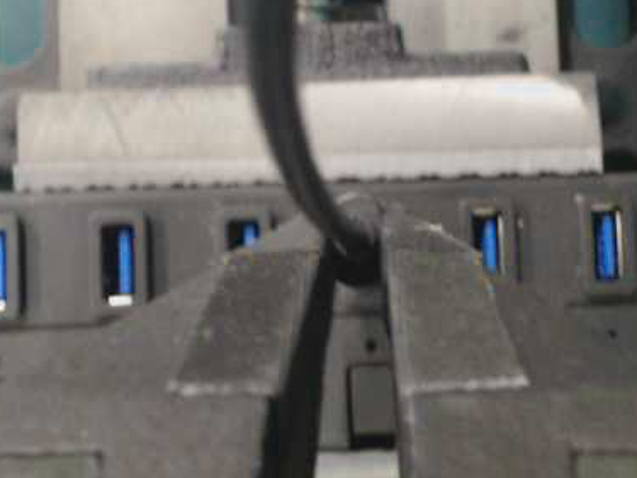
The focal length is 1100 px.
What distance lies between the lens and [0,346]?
18.5 cm

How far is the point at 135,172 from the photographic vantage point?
0.620 feet

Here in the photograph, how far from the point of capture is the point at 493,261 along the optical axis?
0.189m

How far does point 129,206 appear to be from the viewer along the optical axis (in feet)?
0.616

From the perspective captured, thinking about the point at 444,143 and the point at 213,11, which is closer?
the point at 444,143

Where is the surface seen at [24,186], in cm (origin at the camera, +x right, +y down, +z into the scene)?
(-5.0, -0.9, 18.9)

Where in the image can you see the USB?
(354, 247)

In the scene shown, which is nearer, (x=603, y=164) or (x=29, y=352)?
(x=29, y=352)

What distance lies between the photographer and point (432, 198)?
0.616 ft

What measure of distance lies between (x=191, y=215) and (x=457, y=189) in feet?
0.150

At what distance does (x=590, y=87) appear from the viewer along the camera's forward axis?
19.0 centimetres

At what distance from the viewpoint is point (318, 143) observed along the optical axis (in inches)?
7.44

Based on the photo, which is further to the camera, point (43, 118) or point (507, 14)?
point (507, 14)

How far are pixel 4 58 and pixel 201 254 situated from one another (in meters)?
0.089

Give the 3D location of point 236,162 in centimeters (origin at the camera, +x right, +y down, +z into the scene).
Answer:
(-1.4, -1.3, 18.9)

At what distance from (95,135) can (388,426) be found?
70 mm

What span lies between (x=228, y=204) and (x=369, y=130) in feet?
0.090

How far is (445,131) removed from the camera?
0.189 metres
